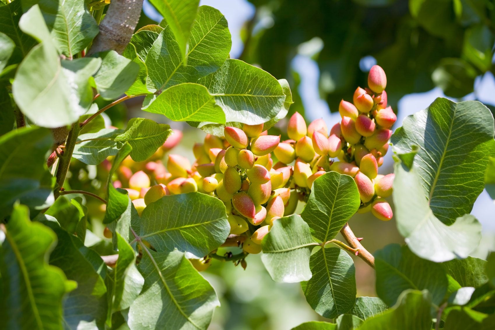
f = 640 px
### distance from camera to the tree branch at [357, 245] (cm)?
About 45.7 cm

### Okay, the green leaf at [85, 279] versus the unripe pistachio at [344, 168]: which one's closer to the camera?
The green leaf

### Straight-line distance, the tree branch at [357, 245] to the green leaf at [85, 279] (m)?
About 0.193 m

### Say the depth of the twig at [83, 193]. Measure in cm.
About 45.2 cm

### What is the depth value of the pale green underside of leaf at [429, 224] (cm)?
About 38.5 cm

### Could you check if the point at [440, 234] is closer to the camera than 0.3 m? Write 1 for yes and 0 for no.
0

